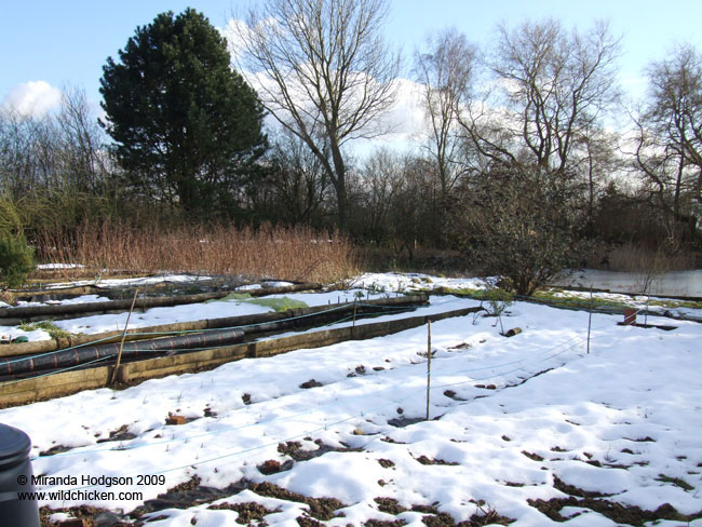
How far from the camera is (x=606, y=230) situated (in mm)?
27484

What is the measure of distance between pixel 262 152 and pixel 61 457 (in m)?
22.9

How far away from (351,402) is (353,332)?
96.3 inches

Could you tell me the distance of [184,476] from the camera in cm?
306

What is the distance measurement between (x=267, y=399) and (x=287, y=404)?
0.31 meters

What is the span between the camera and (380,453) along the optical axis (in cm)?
343

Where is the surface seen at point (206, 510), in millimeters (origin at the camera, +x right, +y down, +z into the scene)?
(-742, 1270, 2641)

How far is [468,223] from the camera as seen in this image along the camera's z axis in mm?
12984

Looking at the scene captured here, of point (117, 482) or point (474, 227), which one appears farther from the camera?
point (474, 227)

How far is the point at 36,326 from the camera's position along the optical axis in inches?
239

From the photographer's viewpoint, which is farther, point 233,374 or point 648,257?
point 648,257

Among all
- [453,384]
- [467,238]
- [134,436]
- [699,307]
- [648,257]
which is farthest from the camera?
[648,257]

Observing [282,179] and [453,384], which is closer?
[453,384]

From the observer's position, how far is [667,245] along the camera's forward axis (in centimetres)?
2075

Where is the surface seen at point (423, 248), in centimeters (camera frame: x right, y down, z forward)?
(386, -77, 2716)

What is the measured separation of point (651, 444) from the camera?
12.2ft

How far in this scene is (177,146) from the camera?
69.8 feet

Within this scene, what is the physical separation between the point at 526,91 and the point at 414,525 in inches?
1061

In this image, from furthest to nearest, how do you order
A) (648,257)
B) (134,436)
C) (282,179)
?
(282,179), (648,257), (134,436)

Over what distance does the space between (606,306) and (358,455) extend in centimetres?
824

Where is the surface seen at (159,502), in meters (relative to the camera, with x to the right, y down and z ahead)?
(-1.04, 1.30, 2.79)

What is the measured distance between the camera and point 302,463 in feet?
10.7

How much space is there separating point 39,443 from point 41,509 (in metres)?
0.97
